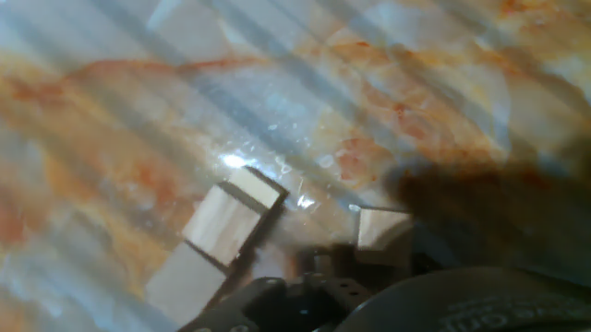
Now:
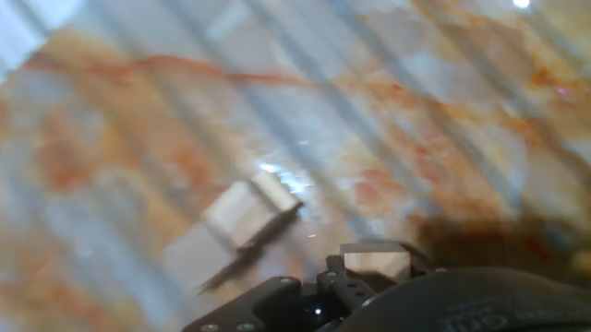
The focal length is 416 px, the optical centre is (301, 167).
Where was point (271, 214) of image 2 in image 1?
[258, 215]
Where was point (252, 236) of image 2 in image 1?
[242, 245]
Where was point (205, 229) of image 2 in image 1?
[189, 249]
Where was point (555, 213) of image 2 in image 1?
[548, 141]
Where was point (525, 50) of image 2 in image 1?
out of view
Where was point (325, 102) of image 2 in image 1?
[287, 77]
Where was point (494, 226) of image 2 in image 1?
[490, 168]
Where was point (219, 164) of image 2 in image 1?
[186, 171]
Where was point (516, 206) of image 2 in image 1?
[506, 142]
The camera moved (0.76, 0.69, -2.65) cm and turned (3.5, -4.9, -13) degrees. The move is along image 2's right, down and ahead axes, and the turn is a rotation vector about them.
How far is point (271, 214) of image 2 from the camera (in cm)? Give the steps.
Same point in image 1: (258, 215)
Lens distortion: small
Corrected for the turn = (258, 215) rotated by (-3.5, 4.9, 13) degrees = (281, 233)
Parallax in y = 233 - 214 = 19 px
Pixels from centre = 233 - 167 = 66 px
Depth = (focal length * move down - pixels from centre * move ahead) / parallax = (416 * 0.69 - 66 * (-2.65)) / 19 = (287.04 - (-174.9)) / 19 = 461.94 / 19 = 24.3 cm
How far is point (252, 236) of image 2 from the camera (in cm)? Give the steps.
Same point in image 1: (242, 245)
Lens distortion: small
Corrected for the turn = (242, 245) rotated by (-3.5, 4.9, 13) degrees = (258, 259)
Parallax in y = 259 - 236 = 23 px
Pixels from centre = 259 - 167 = 92 px
Depth = (focal length * move down - pixels from centre * move ahead) / parallax = (416 * 0.69 - 92 * (-2.65)) / 23 = (287.04 - (-243.8)) / 23 = 530.84 / 23 = 23.1 cm
